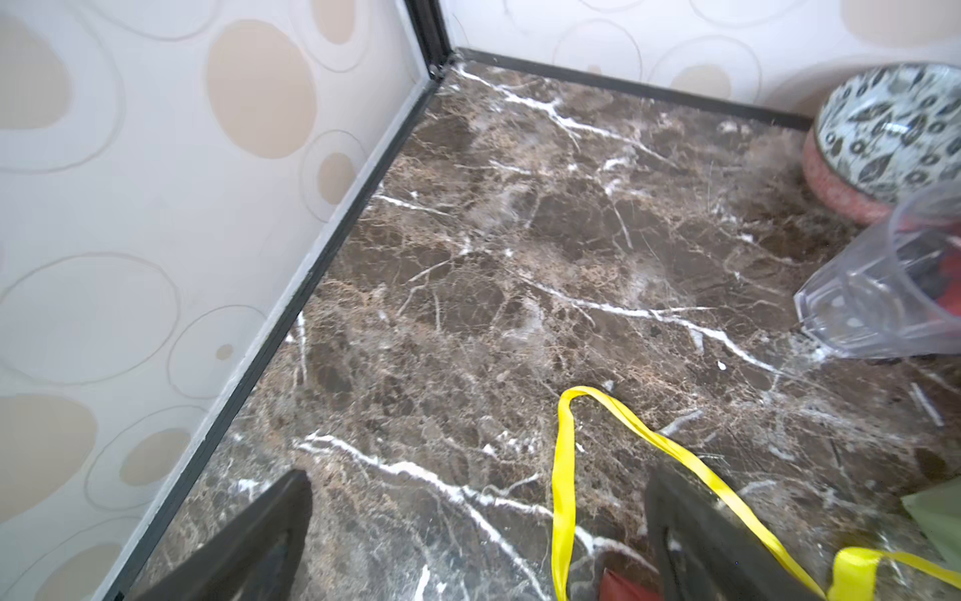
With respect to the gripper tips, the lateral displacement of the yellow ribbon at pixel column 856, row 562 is 9.0in right.
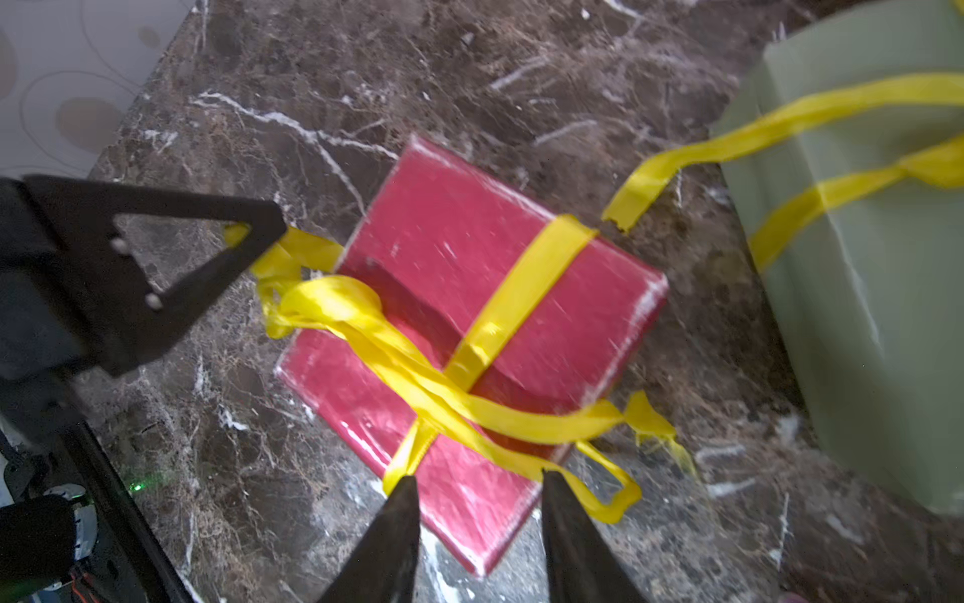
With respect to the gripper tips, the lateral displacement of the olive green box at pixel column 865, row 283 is 5.4in right.
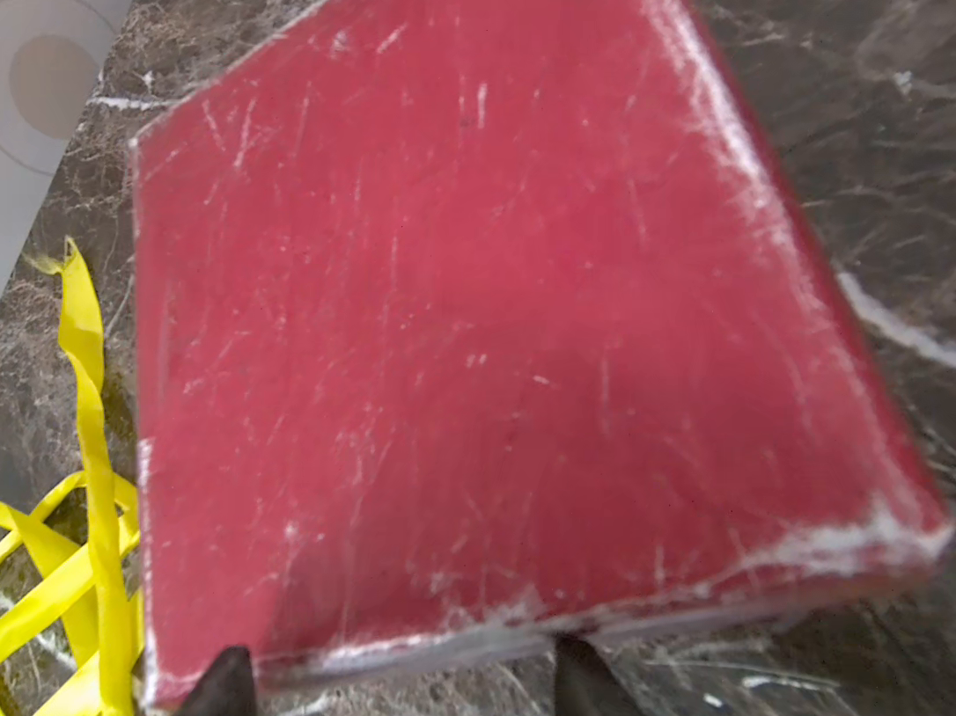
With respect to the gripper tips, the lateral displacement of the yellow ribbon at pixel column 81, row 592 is 4.7in left.
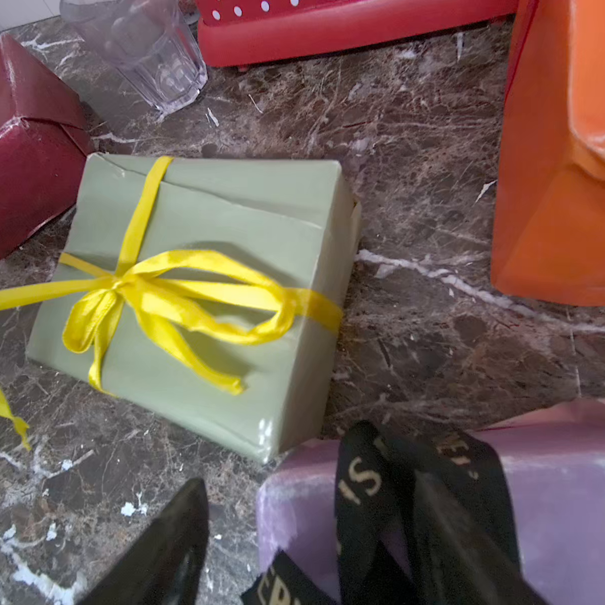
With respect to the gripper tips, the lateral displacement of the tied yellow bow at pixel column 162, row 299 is 2.6in left.
